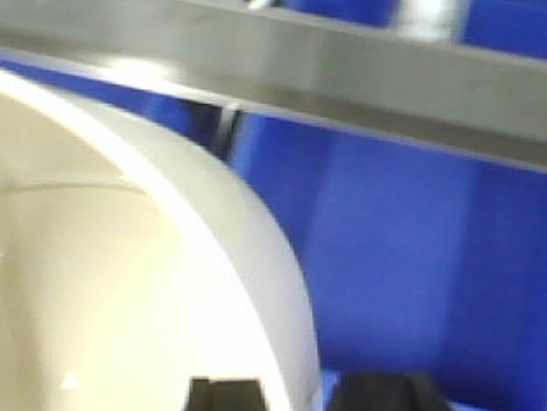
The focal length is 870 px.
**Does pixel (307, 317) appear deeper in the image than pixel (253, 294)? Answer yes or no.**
yes

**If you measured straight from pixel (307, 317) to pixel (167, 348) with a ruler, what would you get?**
43 millimetres

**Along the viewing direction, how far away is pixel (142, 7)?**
492 millimetres

